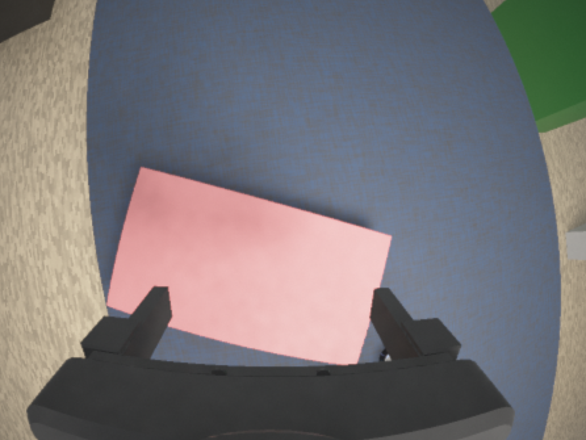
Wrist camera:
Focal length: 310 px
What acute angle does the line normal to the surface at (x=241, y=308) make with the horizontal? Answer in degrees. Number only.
90
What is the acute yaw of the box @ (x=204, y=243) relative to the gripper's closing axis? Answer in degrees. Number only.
14
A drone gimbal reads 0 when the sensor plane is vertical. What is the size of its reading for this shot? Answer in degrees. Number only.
80
